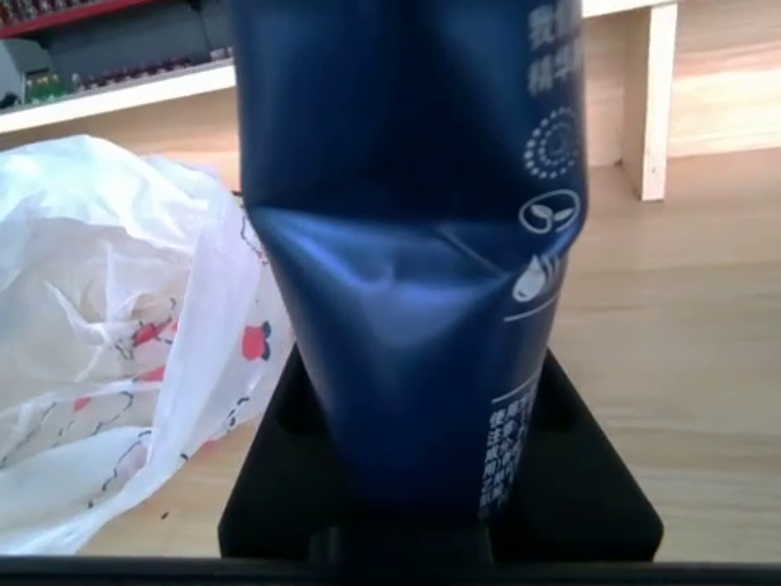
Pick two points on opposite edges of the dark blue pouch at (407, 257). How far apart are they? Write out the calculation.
Real size ≈ 3.0 cm
Edges: (271, 263), (565, 252)
Size in pixels = sqrt((565 - 271)^2 + (263 - 252)^2) = 294 px
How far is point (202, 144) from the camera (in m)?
0.643
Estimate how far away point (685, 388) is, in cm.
29.0
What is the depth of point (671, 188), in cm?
49.4
